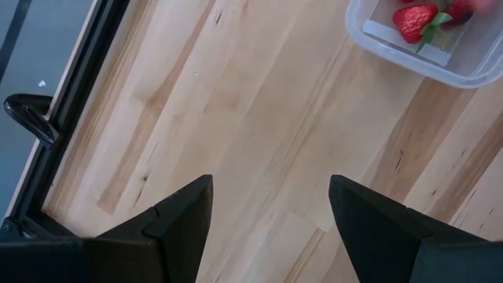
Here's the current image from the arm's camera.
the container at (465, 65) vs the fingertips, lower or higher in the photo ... Higher.
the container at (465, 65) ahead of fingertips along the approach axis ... 14 cm.
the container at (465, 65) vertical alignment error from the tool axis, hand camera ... 4 cm up.
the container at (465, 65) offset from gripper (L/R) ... 18 cm right.
